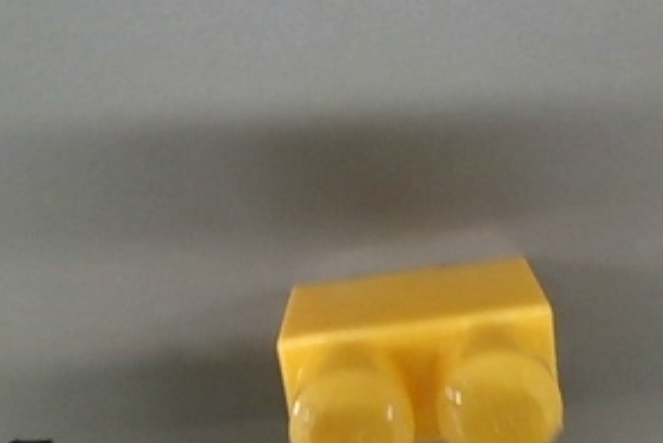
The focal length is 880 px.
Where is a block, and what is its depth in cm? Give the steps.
Location: (400, 362)
Edges: (285, 392), (556, 358)
Apparent size = √((556 − 285)² + (392 − 358)²) = 273 px
Real size ≈ 6.1 cm
Depth = focal length × real size / apparent size = 880 × 6.1 / 273 = 19.7 cm
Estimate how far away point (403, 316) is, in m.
0.20
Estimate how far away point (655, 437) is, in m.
0.23
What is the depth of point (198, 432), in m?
0.23
